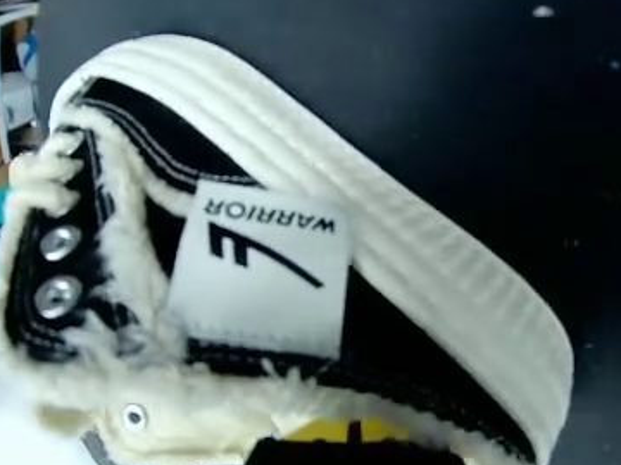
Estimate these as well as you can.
From the viewpoint of this photo, pixel [457, 302] is 80 mm away.
The estimated distance from pixel [78, 269] to pixel [78, 204] is 25 mm.
For pixel [485, 276] versus pixel [599, 114], closer to the camera is pixel [599, 114].
Taking depth into account, pixel [145, 279] and pixel [61, 250] are 27 mm apart.
The camera sees pixel [78, 204] at a depth of 84 mm.
In camera coordinates, pixel [61, 250] has a depth of 73 mm.
